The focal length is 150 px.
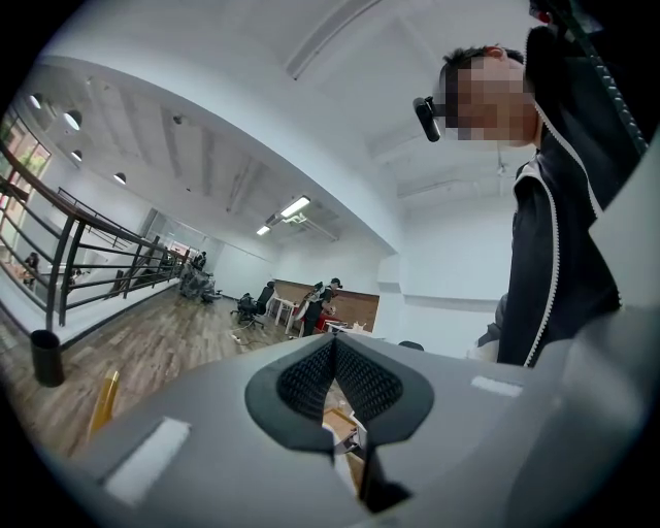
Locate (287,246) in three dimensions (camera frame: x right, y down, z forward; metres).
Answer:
(-1.844, -0.507, 6.233)

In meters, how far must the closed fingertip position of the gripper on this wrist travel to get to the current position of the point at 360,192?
1.988

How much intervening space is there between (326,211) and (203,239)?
4847mm

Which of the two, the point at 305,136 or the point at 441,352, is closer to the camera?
the point at 305,136

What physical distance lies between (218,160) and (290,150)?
11.198 ft

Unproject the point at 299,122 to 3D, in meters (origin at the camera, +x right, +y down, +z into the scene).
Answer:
(-0.343, -1.458, 1.309)

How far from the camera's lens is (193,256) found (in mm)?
4698

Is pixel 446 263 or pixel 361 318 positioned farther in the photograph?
pixel 361 318

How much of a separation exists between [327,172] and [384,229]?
112.4 centimetres

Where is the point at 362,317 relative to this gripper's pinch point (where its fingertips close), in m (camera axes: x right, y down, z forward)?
(0.580, 1.064, 2.736)

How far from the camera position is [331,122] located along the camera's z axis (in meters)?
1.583

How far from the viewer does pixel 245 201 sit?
15.014 ft

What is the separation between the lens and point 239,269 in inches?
204.22

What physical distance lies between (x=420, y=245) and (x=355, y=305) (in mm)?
1684

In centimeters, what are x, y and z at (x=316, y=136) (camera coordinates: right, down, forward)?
(-17.5, -135.4, 144.2)

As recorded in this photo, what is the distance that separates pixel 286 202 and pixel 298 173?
306.8cm

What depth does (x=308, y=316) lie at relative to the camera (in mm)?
2424

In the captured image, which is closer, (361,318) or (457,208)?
(457,208)

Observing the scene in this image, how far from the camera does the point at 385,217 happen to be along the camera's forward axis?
2185 mm

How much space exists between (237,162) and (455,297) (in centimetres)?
495.4

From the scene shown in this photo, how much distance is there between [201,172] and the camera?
336.0 cm

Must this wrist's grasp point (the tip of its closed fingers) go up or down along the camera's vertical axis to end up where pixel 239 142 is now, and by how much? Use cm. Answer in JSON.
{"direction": "up", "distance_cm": 108.3}

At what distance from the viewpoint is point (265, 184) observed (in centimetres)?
354.6

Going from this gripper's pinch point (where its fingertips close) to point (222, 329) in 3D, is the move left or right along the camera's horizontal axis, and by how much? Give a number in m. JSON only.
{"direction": "left", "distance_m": 2.023}

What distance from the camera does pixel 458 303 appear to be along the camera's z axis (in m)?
1.740

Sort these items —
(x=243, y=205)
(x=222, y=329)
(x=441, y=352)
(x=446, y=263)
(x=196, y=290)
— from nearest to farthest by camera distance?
(x=441, y=352), (x=446, y=263), (x=222, y=329), (x=196, y=290), (x=243, y=205)

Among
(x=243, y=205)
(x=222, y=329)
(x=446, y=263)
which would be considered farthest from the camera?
(x=243, y=205)
